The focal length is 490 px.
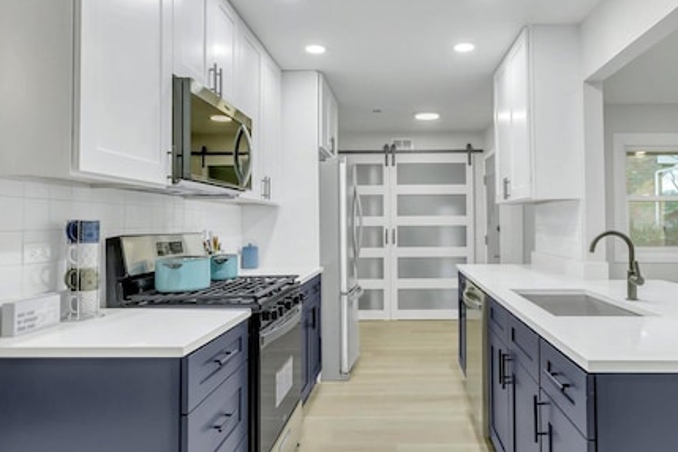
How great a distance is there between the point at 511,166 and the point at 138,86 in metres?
2.48

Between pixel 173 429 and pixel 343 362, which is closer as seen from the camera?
pixel 173 429

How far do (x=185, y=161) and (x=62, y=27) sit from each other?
0.68 meters

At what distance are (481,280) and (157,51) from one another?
6.59ft

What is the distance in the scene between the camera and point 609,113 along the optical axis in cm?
461

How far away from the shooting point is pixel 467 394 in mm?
3349

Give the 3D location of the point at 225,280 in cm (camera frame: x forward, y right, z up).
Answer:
(294, -64, -31)

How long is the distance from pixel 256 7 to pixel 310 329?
208 centimetres

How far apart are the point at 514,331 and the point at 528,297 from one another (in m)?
0.54

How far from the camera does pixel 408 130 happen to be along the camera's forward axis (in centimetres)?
620

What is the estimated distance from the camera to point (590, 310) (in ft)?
7.67

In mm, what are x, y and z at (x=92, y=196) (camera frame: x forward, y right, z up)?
(2167, -1000, 123)

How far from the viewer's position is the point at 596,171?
9.16 feet

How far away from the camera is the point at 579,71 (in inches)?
113

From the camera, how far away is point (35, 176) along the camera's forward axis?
1.58 meters

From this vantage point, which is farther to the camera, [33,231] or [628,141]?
[628,141]

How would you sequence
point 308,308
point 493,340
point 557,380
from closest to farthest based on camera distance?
point 557,380 → point 493,340 → point 308,308

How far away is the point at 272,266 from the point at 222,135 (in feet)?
5.47

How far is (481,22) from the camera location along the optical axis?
2.88 metres

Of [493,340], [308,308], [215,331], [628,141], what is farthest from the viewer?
[628,141]

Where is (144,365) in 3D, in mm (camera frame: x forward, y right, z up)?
(1516, -553, -403)

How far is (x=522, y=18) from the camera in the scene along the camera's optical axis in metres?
2.79

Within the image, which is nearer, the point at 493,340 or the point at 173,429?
the point at 173,429
